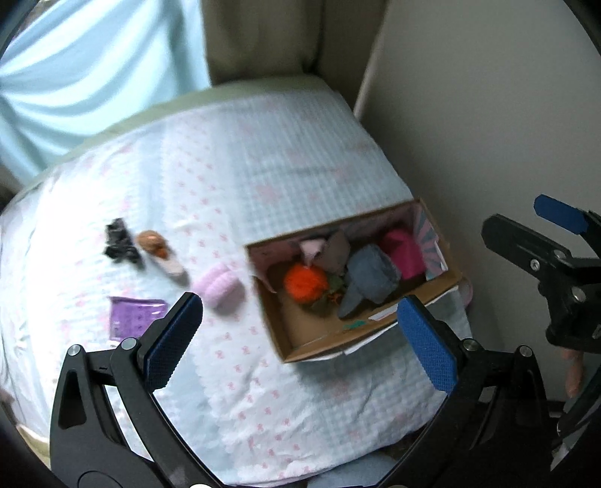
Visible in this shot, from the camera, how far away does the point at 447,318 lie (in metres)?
0.417

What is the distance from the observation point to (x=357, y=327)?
13.43 inches

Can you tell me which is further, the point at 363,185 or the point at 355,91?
the point at 355,91

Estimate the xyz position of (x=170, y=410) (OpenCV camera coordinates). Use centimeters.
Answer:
(-25.8, 35.3, 30.5)

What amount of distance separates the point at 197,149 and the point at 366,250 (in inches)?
19.15

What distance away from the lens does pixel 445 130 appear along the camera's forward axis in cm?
46.9

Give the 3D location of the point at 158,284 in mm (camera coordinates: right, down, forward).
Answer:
(-291, 103, 406)

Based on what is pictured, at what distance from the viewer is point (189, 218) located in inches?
18.31

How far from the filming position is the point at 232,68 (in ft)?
2.046

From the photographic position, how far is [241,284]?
0.422m

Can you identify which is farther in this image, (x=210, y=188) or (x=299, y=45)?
(x=299, y=45)

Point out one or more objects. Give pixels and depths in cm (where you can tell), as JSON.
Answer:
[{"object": "purple packet", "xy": [133, 315], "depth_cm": 37.4}, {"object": "small doll", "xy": [160, 253], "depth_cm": 40.2}, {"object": "orange pom-pom", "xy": [304, 283], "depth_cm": 37.4}, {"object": "light blue cloth", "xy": [94, 75]}, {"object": "cardboard box", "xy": [289, 338]}]

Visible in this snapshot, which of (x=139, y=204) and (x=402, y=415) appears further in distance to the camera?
(x=139, y=204)

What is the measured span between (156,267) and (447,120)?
2.549 ft

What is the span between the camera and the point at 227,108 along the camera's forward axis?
23.92 inches

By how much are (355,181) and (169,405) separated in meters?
0.650

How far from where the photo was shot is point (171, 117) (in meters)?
0.587

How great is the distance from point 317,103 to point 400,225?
1.555ft
